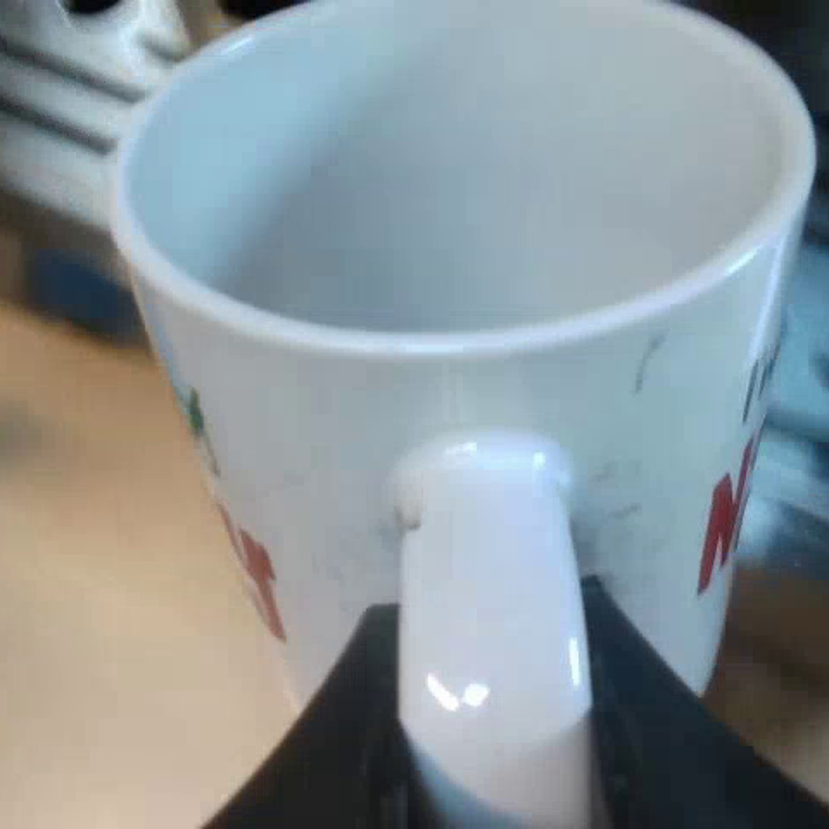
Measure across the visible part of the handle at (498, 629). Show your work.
Physical size ≈ 1.7 cm
Opposite edges: (400, 631), (584, 628)
Size in the image = √((584 − 400)² + (631 − 628)²) = 184 px
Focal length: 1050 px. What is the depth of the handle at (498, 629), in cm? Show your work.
Distance = focal length × physical size / size in the image = 1050 × 1.7 / 184 = 9.7 cm
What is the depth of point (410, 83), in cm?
15.3
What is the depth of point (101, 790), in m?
0.26
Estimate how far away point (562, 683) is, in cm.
9.0
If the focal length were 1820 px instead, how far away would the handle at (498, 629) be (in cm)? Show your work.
Distance = focal length × physical size / size in the image = 1820 × 1.7 / 184 = 16.8 cm
